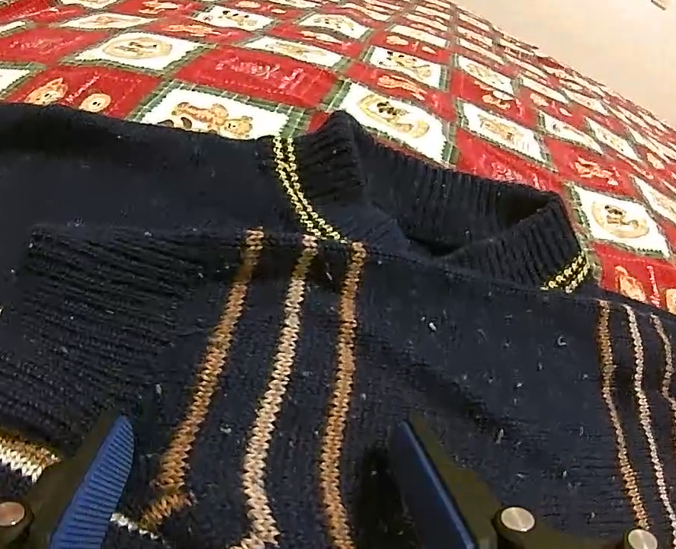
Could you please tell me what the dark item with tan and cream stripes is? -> It is a knitted sweater.
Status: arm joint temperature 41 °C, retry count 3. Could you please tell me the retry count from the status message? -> The retry count is 3.
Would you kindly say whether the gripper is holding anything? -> The gripper's jaws are open and don't appear to be holding anything.
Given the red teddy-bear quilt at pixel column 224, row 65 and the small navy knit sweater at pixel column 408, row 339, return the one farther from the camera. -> the red teddy-bear quilt
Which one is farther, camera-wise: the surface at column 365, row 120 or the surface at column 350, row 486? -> the surface at column 365, row 120
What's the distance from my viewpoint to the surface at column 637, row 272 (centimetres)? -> 26.5 centimetres
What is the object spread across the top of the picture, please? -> It is a patterned fabric cover with red and white squares and teddy bears on it.
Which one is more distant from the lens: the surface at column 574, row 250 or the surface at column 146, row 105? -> the surface at column 146, row 105
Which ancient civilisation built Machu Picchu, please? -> The Inca
